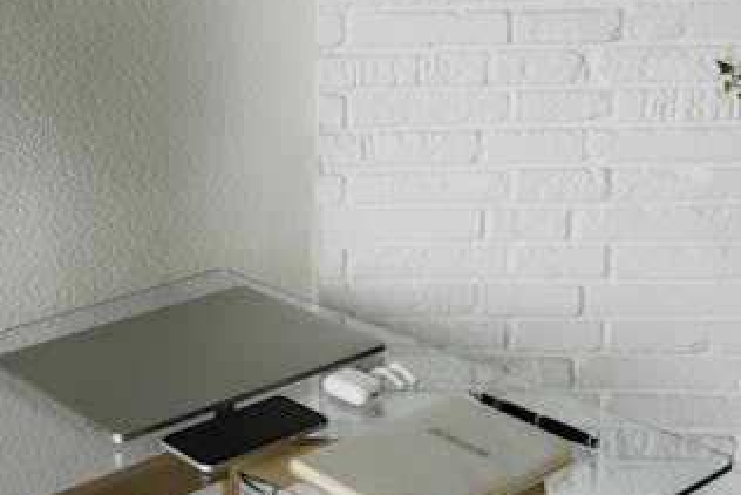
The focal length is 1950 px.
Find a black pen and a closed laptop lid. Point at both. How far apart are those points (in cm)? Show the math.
Black pen: at (538, 421), depth ~ 169.4 cm
Closed laptop lid: at (186, 357), depth ~ 182.3 cm
Difference in the image plane ~ 30.6 cm
Depth difference = 182.3 - 169.4 = 12.9 cm
Total distance = sqrt(difference in the image plane**2 + depth difference**2) = sqrt(30.6**2 + 12.9**2) = 33.2 cm
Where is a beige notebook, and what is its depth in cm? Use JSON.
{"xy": [434, 463], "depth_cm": 159.4}
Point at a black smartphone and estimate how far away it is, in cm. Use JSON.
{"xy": [242, 432], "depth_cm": 167.8}
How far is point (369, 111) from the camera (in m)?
2.066
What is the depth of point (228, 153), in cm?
207.5
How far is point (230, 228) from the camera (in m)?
2.098
